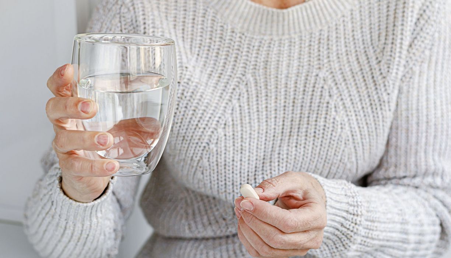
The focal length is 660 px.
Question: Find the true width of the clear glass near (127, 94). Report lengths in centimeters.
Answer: roughly 8.3 centimetres

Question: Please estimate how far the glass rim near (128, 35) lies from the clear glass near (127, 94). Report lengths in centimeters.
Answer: 6.2 centimetres or so.

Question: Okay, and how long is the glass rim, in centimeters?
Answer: Around 8.3 centimetres, longest side.

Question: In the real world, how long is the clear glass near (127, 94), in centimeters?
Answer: Maybe 11.7 centimetres.

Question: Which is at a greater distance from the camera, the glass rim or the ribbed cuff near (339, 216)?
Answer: The ribbed cuff is farther.

